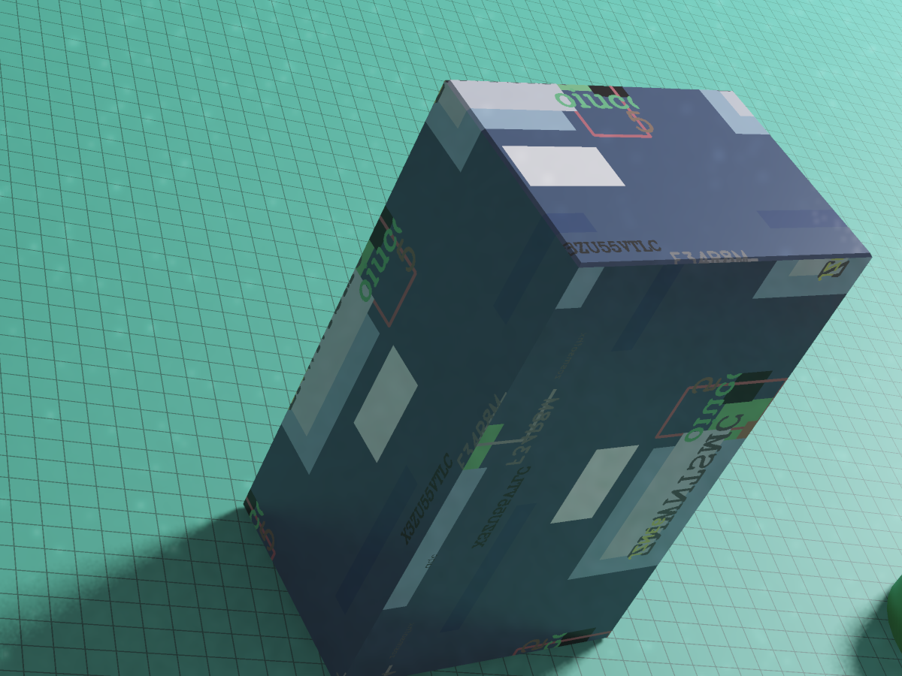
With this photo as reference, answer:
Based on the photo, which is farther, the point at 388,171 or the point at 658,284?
the point at 388,171

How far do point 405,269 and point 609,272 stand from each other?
0.219ft

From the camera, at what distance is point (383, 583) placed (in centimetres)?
47.6

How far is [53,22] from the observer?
678 millimetres

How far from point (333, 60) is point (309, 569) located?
0.289 m

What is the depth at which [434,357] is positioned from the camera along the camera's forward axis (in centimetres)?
45.2

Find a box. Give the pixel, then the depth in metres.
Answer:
[541,369], 0.429 metres

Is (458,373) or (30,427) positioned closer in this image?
(458,373)

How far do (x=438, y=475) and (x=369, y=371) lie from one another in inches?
1.51

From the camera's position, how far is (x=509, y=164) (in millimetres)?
425

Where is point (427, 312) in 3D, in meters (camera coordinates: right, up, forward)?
(-0.006, 0.006, 0.454)

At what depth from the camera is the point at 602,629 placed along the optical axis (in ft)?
1.793

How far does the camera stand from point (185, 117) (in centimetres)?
66.6

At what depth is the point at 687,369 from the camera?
1.508 feet

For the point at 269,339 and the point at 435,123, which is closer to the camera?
the point at 435,123

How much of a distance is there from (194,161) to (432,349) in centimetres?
22.3

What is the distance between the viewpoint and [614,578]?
0.526m

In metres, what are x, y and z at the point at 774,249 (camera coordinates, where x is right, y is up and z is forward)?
(0.078, 0.021, 0.444)
